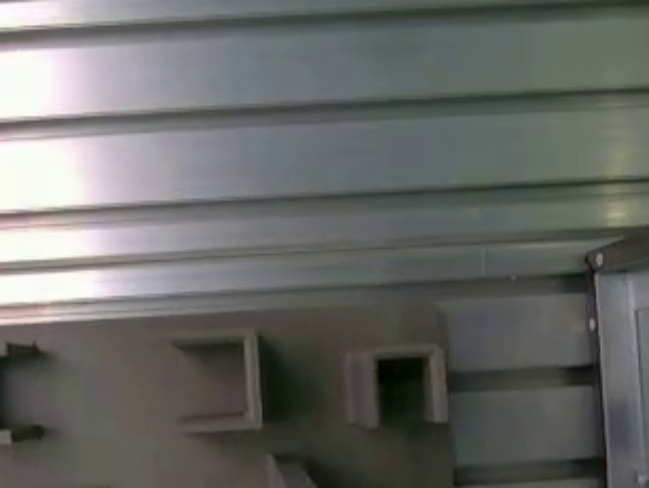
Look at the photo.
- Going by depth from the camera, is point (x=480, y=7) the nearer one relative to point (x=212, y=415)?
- no
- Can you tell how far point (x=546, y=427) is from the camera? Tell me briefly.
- 35.9cm, roughly.
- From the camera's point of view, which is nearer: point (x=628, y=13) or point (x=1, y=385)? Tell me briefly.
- Point (x=1, y=385) is closer.
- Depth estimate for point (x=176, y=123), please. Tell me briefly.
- 36.6cm.
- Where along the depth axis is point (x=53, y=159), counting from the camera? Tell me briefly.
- It's about 35.9cm away.
